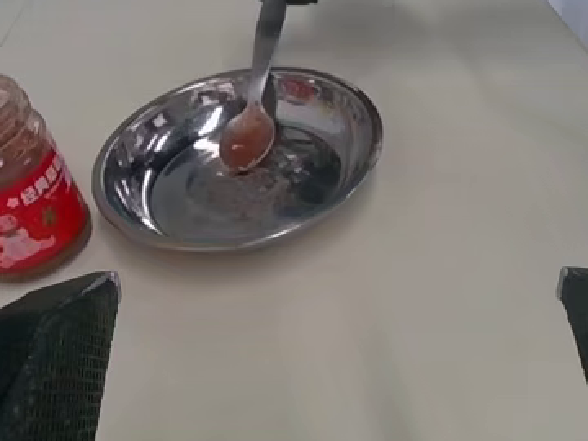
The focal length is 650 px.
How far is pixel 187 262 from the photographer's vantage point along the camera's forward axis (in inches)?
11.36

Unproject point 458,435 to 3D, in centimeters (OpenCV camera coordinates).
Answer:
(5.4, 7.1, 21.0)

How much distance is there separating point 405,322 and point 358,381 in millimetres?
32

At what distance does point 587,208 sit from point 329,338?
5.06 inches

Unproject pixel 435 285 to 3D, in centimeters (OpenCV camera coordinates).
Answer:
(5.7, 2.6, 25.9)

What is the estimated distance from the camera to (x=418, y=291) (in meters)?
0.26

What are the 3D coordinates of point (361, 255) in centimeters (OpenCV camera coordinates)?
(2.9, 1.5, 27.7)

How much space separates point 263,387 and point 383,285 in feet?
0.21

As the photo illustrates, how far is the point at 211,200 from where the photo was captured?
312 millimetres

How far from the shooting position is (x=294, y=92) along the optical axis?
33.9cm

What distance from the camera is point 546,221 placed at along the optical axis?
27.6 centimetres

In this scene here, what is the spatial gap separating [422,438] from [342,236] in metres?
0.10

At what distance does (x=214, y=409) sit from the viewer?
0.23 metres

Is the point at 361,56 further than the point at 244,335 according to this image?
Yes

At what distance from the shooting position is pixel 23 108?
0.26m

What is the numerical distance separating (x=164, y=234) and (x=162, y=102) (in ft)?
0.28

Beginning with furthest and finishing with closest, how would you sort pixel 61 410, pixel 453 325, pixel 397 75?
pixel 397 75
pixel 453 325
pixel 61 410

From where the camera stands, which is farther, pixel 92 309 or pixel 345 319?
pixel 345 319

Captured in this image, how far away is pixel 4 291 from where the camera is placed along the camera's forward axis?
0.961 feet

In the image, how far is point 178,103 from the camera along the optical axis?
1.125ft

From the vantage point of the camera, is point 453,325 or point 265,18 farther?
point 265,18

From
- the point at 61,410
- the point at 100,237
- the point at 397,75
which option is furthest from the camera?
the point at 397,75

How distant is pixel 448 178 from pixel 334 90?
0.241 ft
